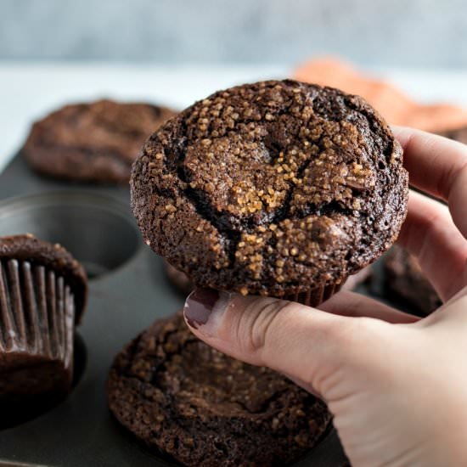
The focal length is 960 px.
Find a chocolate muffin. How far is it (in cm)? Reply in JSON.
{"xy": [271, 189], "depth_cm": 28.7}
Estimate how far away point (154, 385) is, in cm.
34.0
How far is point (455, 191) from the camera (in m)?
0.32
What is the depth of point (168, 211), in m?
0.29
